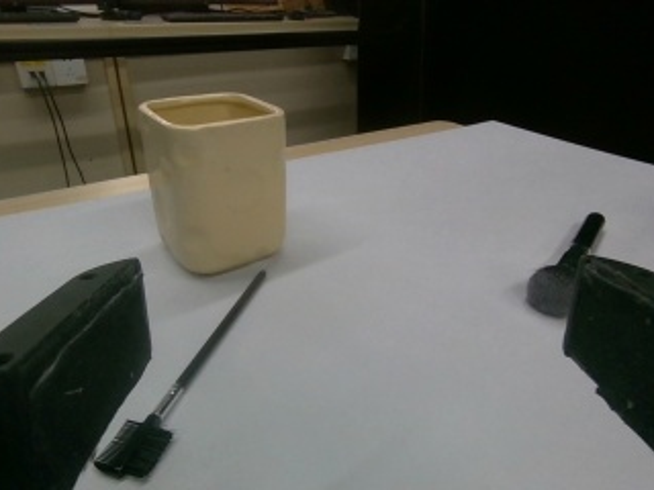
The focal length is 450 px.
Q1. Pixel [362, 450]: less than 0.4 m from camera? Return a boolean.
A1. true

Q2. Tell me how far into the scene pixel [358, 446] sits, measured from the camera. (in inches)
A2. About 8.0 in.

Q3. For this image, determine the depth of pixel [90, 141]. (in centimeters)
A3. Maybe 134.8 cm.

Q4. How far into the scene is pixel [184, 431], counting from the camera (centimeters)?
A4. I'd estimate 20.6 cm.

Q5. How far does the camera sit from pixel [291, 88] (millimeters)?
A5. Around 1732 mm.

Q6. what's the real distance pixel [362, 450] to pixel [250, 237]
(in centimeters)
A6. Best guess: 16.4 cm.

